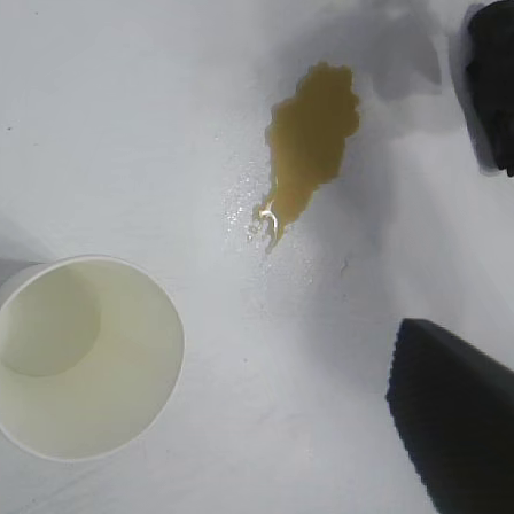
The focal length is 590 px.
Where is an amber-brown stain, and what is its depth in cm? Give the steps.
Location: (313, 123)
Edge pixels: (268, 223), (338, 68)
Span in the image = √((338 − 268)² + (223 − 68)²) = 170 px
Actual span ≈ 9.9 cm
Depth = focal length × actual span ÷ span in the image = 590 × 9.9 ÷ 170 = 34.4 cm
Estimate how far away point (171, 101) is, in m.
0.30
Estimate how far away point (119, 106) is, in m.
0.29
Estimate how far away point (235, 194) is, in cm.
31.5
